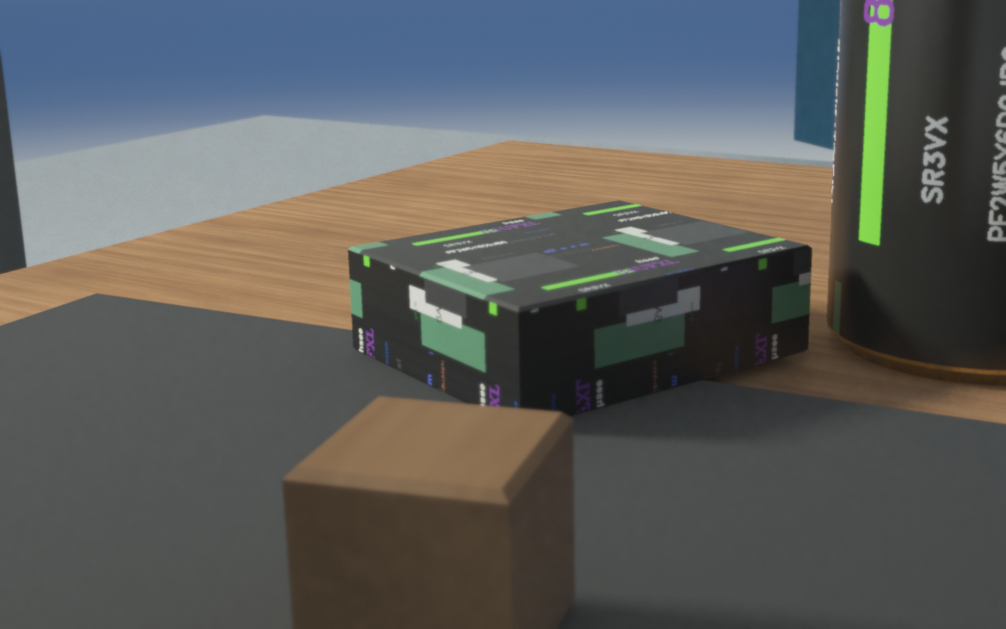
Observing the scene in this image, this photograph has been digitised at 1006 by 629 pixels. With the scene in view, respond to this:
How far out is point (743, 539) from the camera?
239mm

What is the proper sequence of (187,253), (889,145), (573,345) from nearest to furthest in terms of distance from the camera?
(573,345) → (889,145) → (187,253)

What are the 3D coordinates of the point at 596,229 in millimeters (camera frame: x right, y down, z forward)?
(24, -22, 352)

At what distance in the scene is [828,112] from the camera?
5.158 metres

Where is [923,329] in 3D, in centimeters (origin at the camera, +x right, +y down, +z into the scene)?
(9.6, 0.4, 31.9)

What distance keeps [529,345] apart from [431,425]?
0.085 metres

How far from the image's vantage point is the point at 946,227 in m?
0.310

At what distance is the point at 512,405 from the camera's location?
0.292 metres

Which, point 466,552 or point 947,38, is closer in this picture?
point 466,552

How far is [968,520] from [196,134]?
5871 mm

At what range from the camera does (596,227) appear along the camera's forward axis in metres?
0.353

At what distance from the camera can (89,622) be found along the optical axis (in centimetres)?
21.6

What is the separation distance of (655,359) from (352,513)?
13.4 cm

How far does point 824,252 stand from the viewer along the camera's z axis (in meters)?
0.444

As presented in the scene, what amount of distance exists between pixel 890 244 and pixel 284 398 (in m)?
0.143

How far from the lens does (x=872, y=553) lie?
9.17 inches

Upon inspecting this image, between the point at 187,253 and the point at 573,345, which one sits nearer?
the point at 573,345
